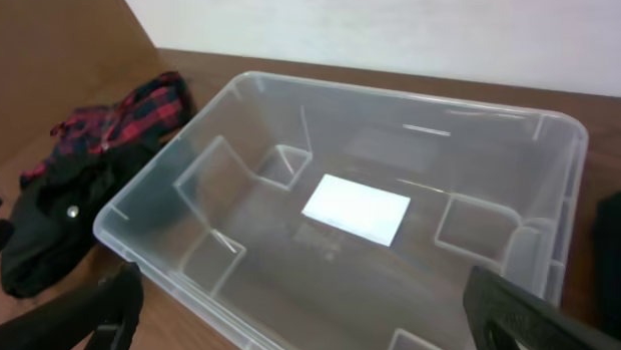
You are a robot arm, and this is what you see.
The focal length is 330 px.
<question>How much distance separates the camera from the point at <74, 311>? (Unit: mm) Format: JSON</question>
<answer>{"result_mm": 69}</answer>
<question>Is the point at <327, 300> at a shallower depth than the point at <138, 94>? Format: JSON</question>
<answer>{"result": true}</answer>
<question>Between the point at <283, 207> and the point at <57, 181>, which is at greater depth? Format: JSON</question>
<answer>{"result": "point at <57, 181>"}</answer>
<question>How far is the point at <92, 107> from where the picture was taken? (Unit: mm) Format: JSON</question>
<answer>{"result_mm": 704}</answer>
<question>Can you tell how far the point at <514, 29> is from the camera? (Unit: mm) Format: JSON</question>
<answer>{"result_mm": 417}</answer>
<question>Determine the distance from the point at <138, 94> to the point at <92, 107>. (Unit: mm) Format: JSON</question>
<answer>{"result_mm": 124}</answer>
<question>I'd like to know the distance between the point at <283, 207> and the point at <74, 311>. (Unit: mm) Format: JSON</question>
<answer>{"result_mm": 376}</answer>
